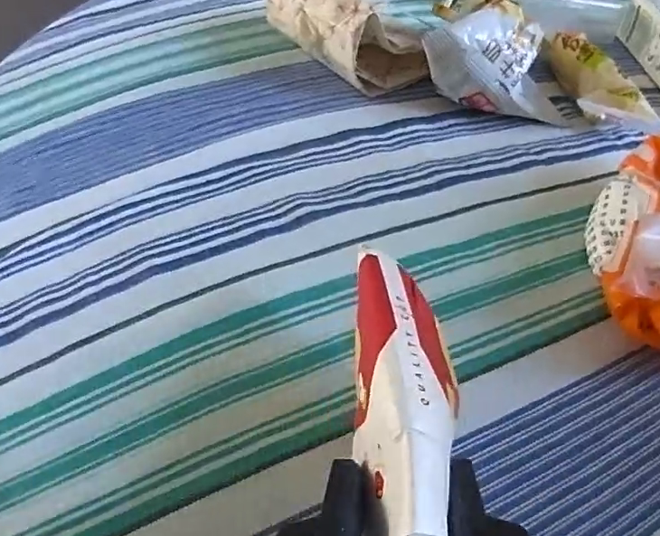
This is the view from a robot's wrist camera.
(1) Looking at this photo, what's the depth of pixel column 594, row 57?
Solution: 24 centimetres
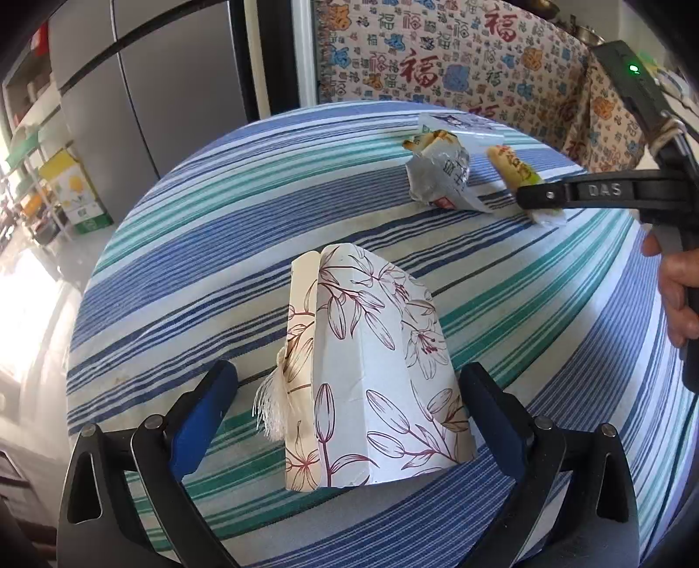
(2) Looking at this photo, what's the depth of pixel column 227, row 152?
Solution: 23 centimetres
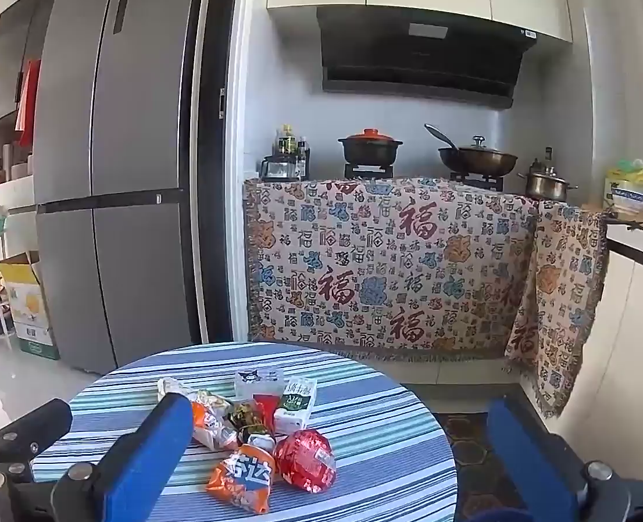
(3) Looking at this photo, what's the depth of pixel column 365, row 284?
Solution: 113 centimetres
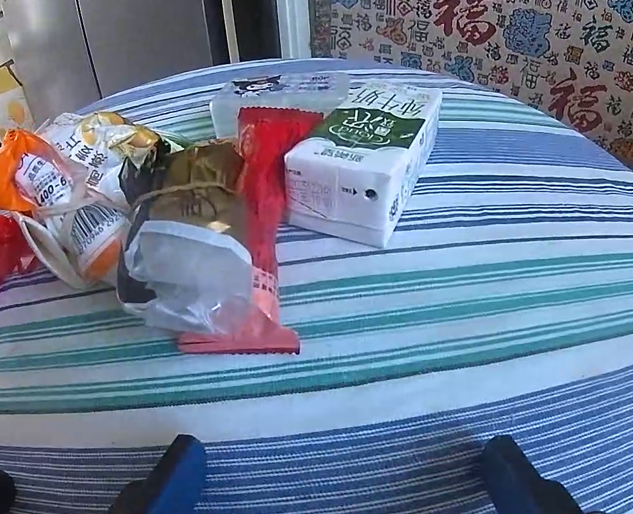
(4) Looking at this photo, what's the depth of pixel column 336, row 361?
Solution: 13 centimetres
